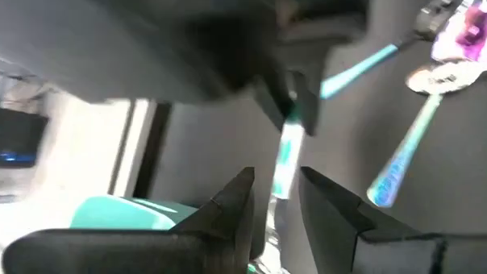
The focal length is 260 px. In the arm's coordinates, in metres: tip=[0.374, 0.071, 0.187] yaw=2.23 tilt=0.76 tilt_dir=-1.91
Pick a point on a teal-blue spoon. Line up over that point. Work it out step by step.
Teal-blue spoon: at (285, 148)
Spot straight below the gripper: (291, 180)
Gap right in the image ≈ -0.003 m
Gap up in the image ≈ 0.016 m
Image right, in the arm's axes = (cos(yaw), sin(yaw)) = (cos(2.23), sin(2.23)) = (-0.612, 0.790)
Image up, in the arm's axes = (-sin(yaw), cos(yaw)) = (-0.790, -0.612)
Move = gap right × image right + gap up × image up = -0.003 × (-0.612, 0.790) + 0.016 × (-0.790, -0.612) = (-0.011, -0.012) m
New position = tip + move = (0.374, 0.071) + (-0.011, -0.012) = (0.363, 0.059) m
Distance to move = √((-0.011)² + (-0.012)²) = 0.016 m
Lined up already (within 0.02 m)? 0.016 < 0.02, so yes
